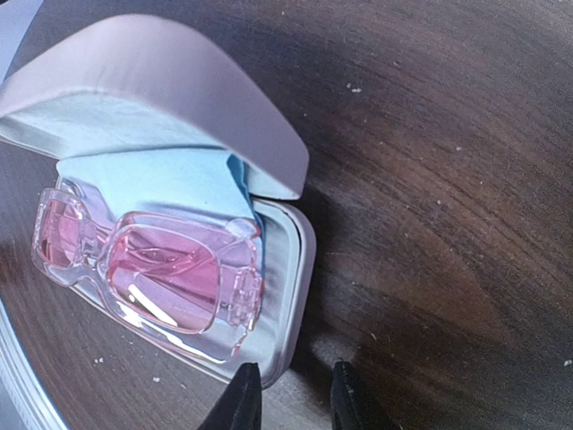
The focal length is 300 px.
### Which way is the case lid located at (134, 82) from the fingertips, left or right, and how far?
It's 2 centimetres to the left.

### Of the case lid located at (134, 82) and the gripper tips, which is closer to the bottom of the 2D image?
The gripper tips are nearer the bottom of the 2D image than the case lid located at (134, 82).

